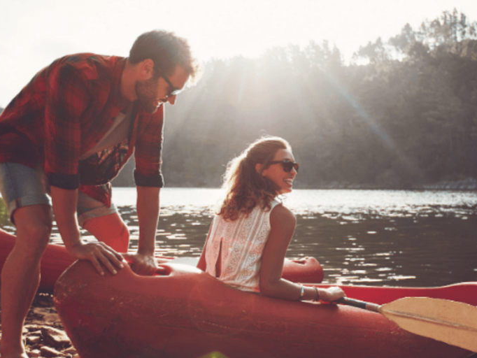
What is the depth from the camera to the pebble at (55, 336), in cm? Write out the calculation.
Opposite edges: (41, 333), (70, 342)
Actual size across the view ~ 21.5 cm
Size in the image = sqrt((70 - 41)**2 + (342 - 333)**2) = 30 px
Focal length ~ 420 px
Depth = focal length * actual size / size in the image = 420 * 21.5 / 30 = 301.0 cm
